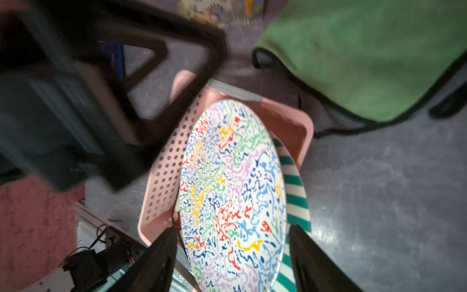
the green cloth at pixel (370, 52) side relative to gripper (left/right): right
viewer distance to the plate at pixel (232, 195) (centimetres): 20.8
EE-frame vertical error the green cloth (centimetres; count up as positive): +9.1
